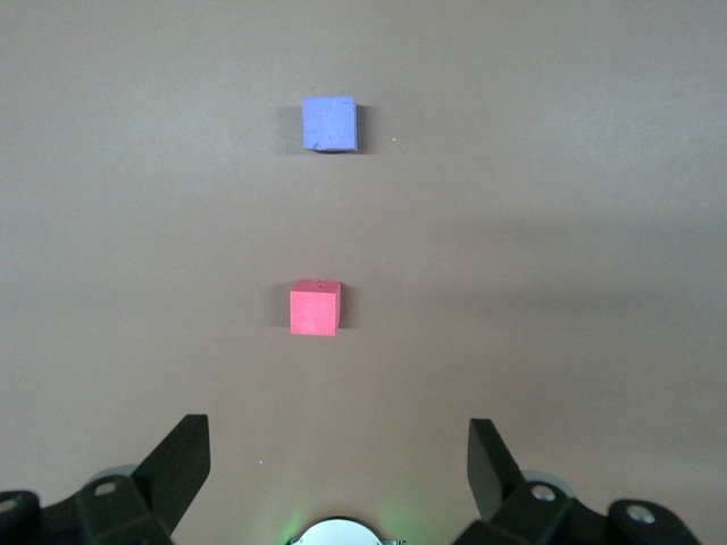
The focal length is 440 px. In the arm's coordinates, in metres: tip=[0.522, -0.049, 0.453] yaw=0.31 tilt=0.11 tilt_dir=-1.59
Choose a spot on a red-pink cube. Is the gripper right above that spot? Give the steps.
Red-pink cube: at (315, 308)
Going straight down, the gripper lands at: (371, 258)
Error right in the picture ≈ -0.073 m
Error up in the picture ≈ -0.057 m
Picture right, in the arm's axes = (cos(yaw), sin(yaw)) = (cos(0.31), sin(0.31)) = (0.952, 0.305)
Picture up, in the arm's axes = (-sin(yaw), cos(yaw)) = (-0.305, 0.952)
Move = error right × picture right + error up × picture up = -0.073 × (0.952, 0.305) + (-0.057) × (-0.305, 0.952) = (-0.052, -0.077) m
Target = tip + move = (0.522, -0.049) + (-0.052, -0.077) = (0.470, -0.126) m
Length of the move = √((-0.052)² + (-0.077)²) = 0.093 m
Lined up (within 0.02 m)? 0.093 ≥ 0.02, so no
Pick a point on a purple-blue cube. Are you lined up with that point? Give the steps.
Purple-blue cube: at (331, 124)
Going straight down, the gripper lands at: (371, 258)
Error right in the picture ≈ -0.044 m
Error up in the picture ≈ 0.171 m
Picture right, in the arm's axes = (cos(yaw), sin(yaw)) = (cos(0.31), sin(0.31)) = (0.952, 0.305)
Picture up, in the arm's axes = (-sin(yaw), cos(yaw)) = (-0.305, 0.952)
Move = error right × picture right + error up × picture up = -0.044 × (0.952, 0.305) + 0.171 × (-0.305, 0.952) = (-0.094, 0.149) m
Target = tip + move = (0.522, -0.049) + (-0.094, 0.149) = (0.428, 0.100) m
Length of the move = √((-0.094)² + 0.149²) = 0.176 m
Lined up (within 0.02 m)? 0.176 ≥ 0.02, so no
